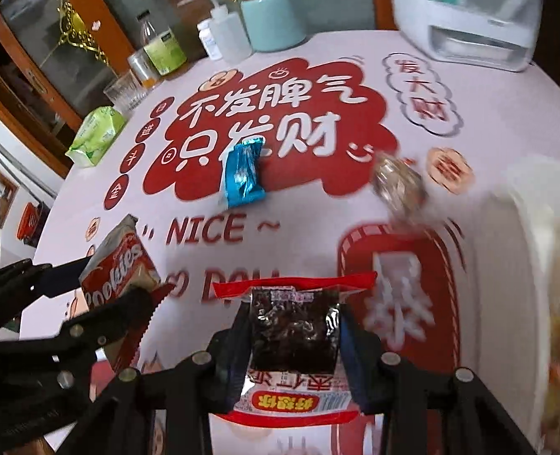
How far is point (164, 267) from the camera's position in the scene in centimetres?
23.7

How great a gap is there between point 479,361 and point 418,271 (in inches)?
3.54

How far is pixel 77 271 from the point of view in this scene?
0.453ft

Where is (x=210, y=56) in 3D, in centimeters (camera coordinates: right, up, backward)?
(-16.1, 38.5, -46.3)

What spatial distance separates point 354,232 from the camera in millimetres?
201

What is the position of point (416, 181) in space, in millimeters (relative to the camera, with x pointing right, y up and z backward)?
(108, 38, -180)

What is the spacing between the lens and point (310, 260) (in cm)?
20.0

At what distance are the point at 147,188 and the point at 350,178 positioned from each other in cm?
25.5

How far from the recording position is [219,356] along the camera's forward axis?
0.264 ft

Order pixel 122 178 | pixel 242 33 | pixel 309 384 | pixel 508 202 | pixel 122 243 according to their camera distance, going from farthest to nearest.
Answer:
pixel 242 33 → pixel 122 178 → pixel 508 202 → pixel 122 243 → pixel 309 384

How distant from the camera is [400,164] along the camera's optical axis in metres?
0.18

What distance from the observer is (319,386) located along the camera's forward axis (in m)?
0.10

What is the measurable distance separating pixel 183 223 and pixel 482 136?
34.9 cm

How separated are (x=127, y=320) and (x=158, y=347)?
12.4cm

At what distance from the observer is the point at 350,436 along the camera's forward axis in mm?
128

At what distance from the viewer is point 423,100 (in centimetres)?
25.4

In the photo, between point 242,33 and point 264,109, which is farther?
point 242,33

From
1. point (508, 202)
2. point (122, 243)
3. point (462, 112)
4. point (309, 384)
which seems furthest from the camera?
point (462, 112)

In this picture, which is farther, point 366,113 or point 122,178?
point 122,178

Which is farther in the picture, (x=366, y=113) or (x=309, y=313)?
(x=366, y=113)

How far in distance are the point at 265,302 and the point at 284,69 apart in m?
0.38

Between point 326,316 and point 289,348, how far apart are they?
0.02 m

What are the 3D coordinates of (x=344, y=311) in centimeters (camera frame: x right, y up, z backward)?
(2.8, -3.7, -10.6)
